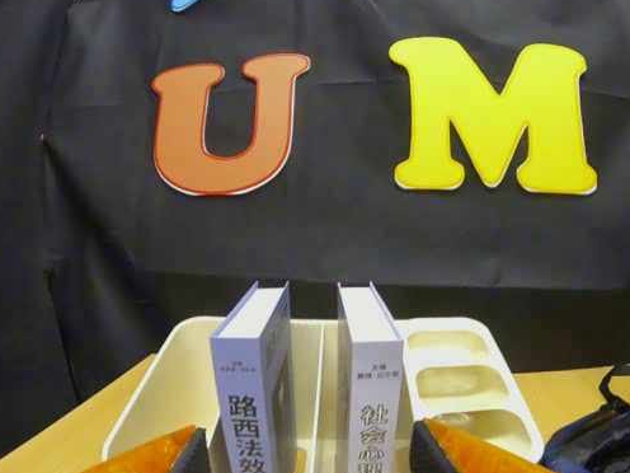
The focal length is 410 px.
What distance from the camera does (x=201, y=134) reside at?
2.177 ft

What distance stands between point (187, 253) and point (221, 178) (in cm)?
15.9

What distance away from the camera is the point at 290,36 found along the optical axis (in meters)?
0.641

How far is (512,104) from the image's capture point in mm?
562

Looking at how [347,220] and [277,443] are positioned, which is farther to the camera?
[347,220]

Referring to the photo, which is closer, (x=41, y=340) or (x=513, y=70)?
(x=513, y=70)

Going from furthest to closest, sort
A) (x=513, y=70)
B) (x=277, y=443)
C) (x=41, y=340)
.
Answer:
(x=41, y=340), (x=513, y=70), (x=277, y=443)

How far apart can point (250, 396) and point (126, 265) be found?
566mm

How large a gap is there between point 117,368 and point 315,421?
1.728ft

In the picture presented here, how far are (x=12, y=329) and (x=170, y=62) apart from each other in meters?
0.674

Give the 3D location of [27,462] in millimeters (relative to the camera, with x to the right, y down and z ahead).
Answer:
(-336, 290, 305)

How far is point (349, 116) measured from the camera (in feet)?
2.044

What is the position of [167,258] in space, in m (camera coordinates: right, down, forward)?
(-0.263, 0.042, 0.679)

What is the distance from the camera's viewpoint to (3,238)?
2.012ft

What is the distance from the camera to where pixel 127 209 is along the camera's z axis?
0.684m

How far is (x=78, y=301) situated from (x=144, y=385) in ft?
1.775

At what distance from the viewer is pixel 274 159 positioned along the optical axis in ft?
2.115

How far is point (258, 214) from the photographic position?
651 mm

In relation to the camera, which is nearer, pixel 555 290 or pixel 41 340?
pixel 555 290

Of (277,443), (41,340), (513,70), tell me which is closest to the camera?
(277,443)

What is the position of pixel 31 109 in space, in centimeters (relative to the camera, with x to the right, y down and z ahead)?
(-58.7, -31.4, 64.9)

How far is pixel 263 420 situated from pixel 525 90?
64.1 centimetres

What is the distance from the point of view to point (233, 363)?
0.744 ft
